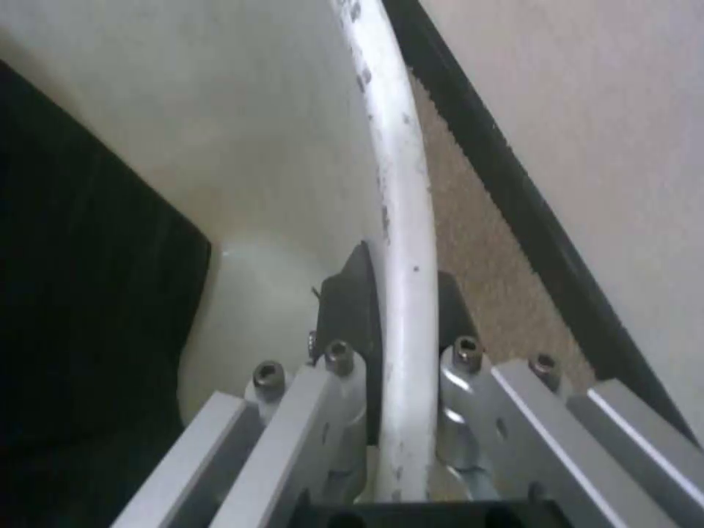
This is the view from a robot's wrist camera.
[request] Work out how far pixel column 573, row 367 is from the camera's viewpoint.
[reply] 13.5 inches.
